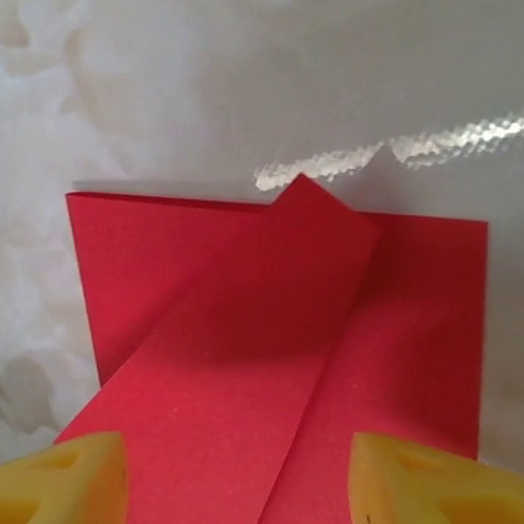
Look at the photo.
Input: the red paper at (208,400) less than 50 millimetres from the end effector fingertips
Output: yes
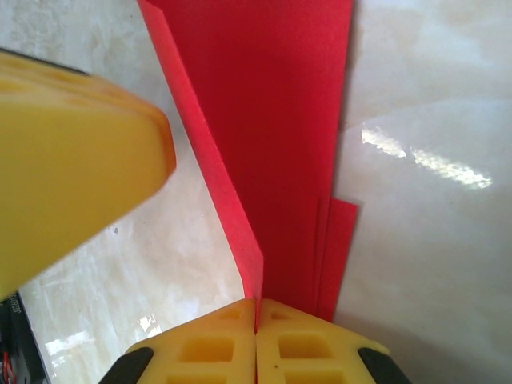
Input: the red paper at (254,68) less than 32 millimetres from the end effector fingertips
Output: no
